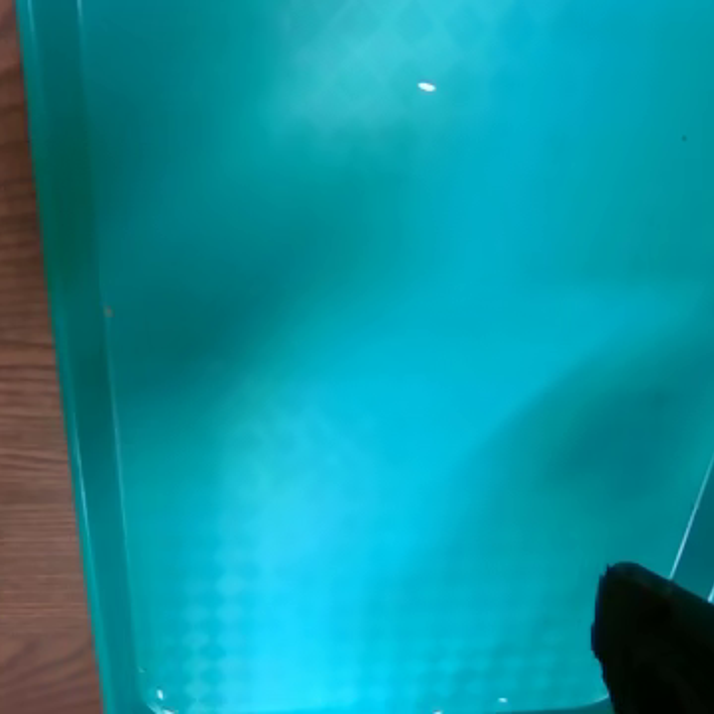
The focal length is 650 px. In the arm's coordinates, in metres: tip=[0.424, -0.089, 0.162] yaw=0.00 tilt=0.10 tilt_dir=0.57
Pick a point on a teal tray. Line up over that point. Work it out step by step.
Teal tray: at (455, 231)
Where the gripper would land: (254, 277)
Error right in the picture ≈ 0.076 m
Error up in the picture ≈ 0.018 m
Picture right, in the arm's axes = (cos(yaw), sin(yaw)) = (cos(0.00), sin(0.00)) = (1.000, 0.000)
Picture up, in the arm's axes = (-sin(yaw), cos(yaw)) = (0.000, 1.000)
Move = error right × picture right + error up × picture up = 0.076 × (1.000, 0.000) + 0.018 × (0.000, 1.000) = (0.076, 0.018) m
Target = tip + move = (0.424, -0.089) + (0.076, 0.018) = (0.500, -0.071) m
Length of the move = √(0.076² + 0.018²) = 0.078 m
Lined up before moving (within 0.02 m)? 0.078 ≥ 0.02, so no
